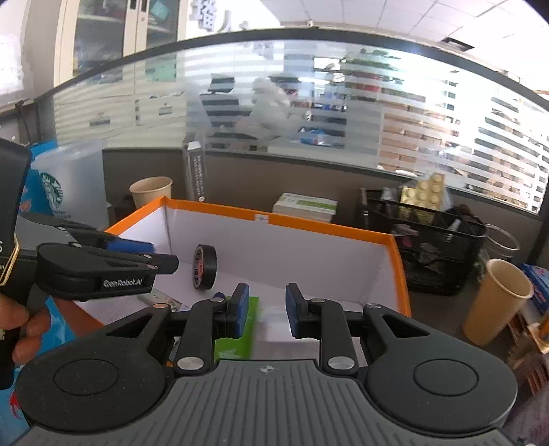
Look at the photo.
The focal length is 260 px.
- Give me the depth of pixel x=196, y=199.
[a] 428.7cm [b] 42.0cm [c] 91.1cm [d] 197.6cm
- [b]
- is pixel x=94, y=162 more distant from the lens than pixel x=59, y=125
[a] No [b] Yes
- [a]
- Is it pixel x=288, y=92 or pixel x=164, y=294 that's farther from the camera?
[a] pixel x=164, y=294 [b] pixel x=288, y=92
- [b]
- Along the viewing direction, how far away is pixel x=464, y=145?
[a] 30.2cm [b] 60.8cm
- [a]
- From the camera, how far is pixel x=208, y=394?
[a] 7.0cm [b] 4.5cm [c] 3.0cm
- [b]
- how far pixel x=288, y=92 from pixel x=164, y=294
[a] 34.8cm [b] 58.0cm [c] 20.9cm
- [a]
